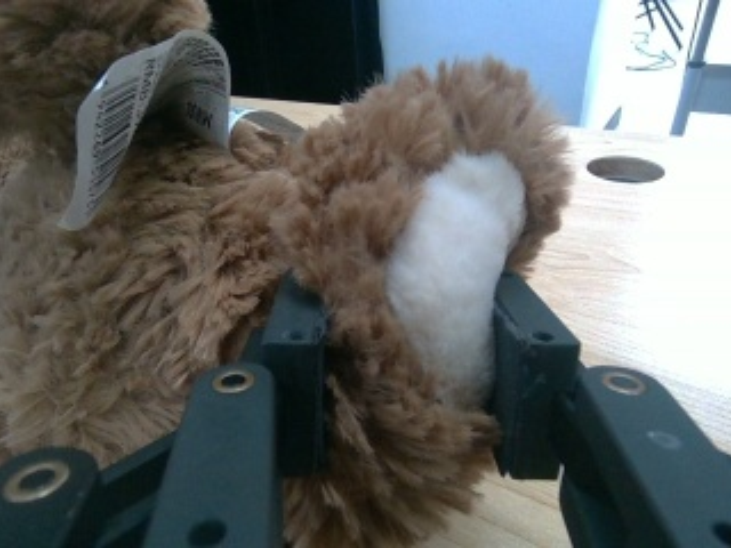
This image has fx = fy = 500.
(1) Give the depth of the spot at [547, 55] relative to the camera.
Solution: I'd estimate 159.9 centimetres.
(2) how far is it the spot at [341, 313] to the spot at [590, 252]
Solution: 22.7 centimetres
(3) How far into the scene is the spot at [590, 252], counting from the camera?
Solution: Estimated at 27.1 centimetres.
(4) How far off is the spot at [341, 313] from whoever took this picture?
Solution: Looks like 8.3 centimetres.
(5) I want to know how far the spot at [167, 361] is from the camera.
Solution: The spot at [167, 361] sits about 9.7 centimetres away.
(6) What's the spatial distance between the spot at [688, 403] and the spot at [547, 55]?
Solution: That's roughly 166.9 centimetres.
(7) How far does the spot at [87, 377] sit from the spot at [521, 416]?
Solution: Just about 8.6 centimetres.
